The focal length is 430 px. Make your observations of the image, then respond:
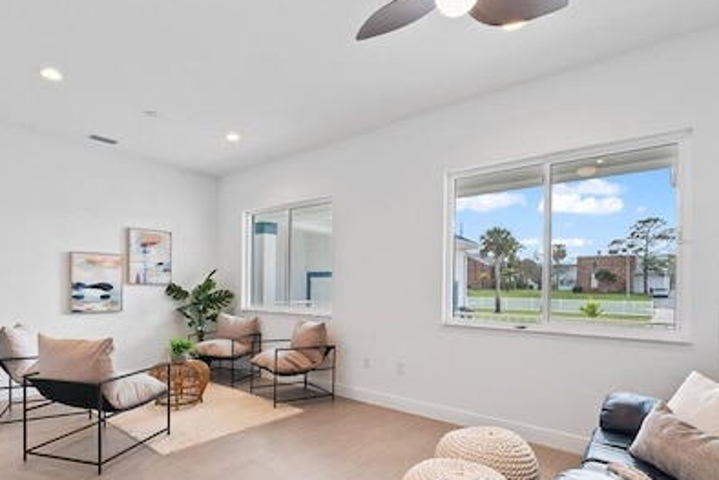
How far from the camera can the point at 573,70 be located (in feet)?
11.9

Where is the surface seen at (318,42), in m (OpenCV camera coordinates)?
(-0.32, -1.33, 3.14)

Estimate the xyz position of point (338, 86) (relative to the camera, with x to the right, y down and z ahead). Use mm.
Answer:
(-214, -1252, 3797)

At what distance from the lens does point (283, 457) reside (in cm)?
292

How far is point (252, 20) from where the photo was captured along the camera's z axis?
2.85 meters

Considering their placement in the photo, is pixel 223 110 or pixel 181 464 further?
pixel 223 110

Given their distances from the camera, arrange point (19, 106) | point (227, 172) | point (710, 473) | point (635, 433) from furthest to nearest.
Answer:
1. point (227, 172)
2. point (19, 106)
3. point (635, 433)
4. point (710, 473)

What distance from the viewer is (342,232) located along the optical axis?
494cm

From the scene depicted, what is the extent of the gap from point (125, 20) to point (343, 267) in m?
3.01

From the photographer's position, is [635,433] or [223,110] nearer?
[635,433]

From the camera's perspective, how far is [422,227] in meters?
4.31

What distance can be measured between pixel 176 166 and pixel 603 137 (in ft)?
16.5

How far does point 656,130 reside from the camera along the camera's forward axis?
10.8 ft

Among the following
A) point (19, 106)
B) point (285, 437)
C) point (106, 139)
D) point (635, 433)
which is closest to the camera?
point (635, 433)

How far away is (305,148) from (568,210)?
3026 millimetres

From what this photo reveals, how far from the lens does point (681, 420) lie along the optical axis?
2.04 m

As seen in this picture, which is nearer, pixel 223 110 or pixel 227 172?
pixel 223 110

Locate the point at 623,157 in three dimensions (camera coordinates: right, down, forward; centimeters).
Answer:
(192, -57, 352)

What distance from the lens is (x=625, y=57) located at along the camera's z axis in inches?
135

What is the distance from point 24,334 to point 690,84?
5525 millimetres

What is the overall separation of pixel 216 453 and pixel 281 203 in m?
3.41

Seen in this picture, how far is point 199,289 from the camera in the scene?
5765 mm

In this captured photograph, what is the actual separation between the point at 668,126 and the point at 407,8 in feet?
7.04
